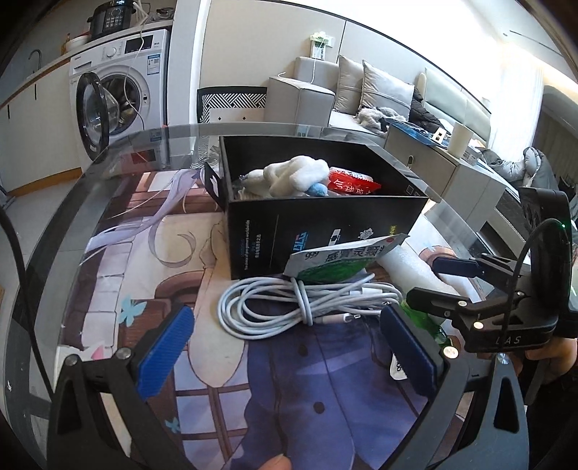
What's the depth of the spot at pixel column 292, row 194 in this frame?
14.7 cm.
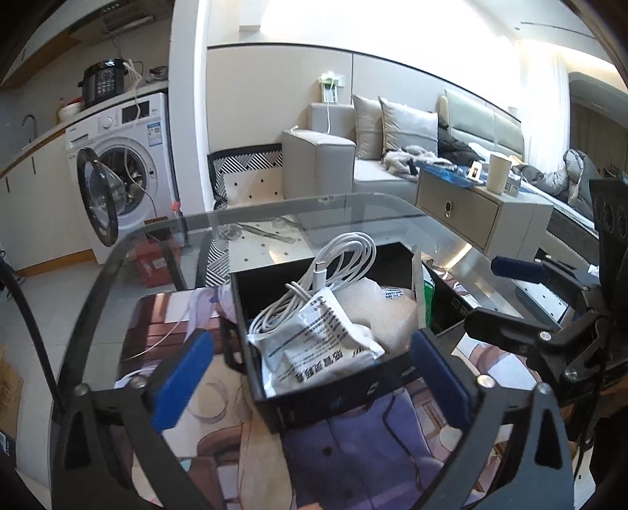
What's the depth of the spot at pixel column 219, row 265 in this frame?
34.0 cm.
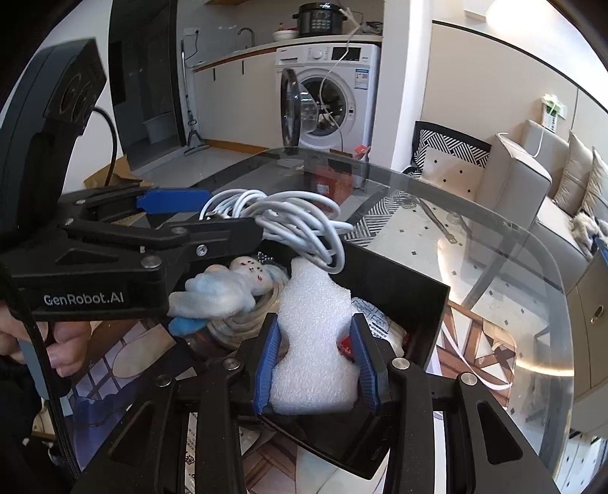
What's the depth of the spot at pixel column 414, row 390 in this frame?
6.2 cm.
